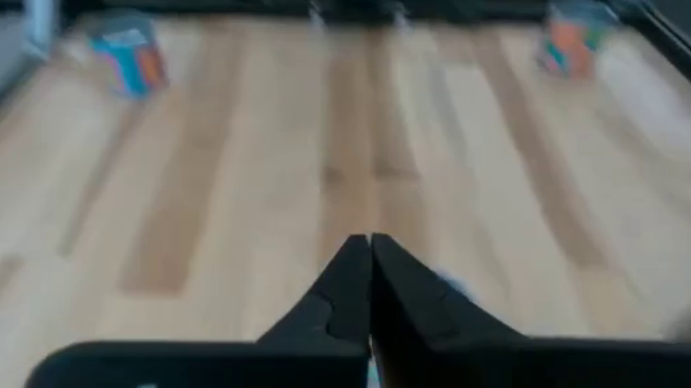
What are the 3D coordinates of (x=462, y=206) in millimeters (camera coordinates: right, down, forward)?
(89, 10, 340)

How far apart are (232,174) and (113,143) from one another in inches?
4.69

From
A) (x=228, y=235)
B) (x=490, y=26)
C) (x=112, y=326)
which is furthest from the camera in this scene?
(x=490, y=26)

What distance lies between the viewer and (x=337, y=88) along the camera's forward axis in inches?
17.56

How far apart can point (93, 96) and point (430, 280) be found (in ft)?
1.489

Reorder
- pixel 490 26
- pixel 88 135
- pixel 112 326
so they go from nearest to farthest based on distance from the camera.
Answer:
pixel 112 326
pixel 88 135
pixel 490 26

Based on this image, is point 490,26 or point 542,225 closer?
point 542,225

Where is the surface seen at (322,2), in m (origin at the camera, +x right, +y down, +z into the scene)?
(-0.029, -0.240, 0.540)

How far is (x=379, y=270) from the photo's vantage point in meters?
0.086

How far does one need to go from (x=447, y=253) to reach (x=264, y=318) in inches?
5.20

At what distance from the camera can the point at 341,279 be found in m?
0.079

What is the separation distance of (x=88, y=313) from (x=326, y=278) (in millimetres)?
252

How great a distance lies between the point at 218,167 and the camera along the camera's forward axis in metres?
0.361

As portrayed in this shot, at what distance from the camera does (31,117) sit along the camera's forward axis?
15.73 inches

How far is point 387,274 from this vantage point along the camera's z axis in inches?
3.26

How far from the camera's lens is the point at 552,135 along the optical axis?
1.322 ft

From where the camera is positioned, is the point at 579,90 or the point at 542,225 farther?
the point at 579,90

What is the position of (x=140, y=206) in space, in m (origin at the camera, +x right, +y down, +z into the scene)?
(-0.158, 0.010, 0.329)

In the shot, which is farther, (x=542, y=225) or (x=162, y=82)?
(x=162, y=82)

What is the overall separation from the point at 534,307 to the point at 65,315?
294 millimetres

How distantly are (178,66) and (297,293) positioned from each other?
314mm

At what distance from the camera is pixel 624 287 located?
29.5 cm

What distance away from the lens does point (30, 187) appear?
338 millimetres
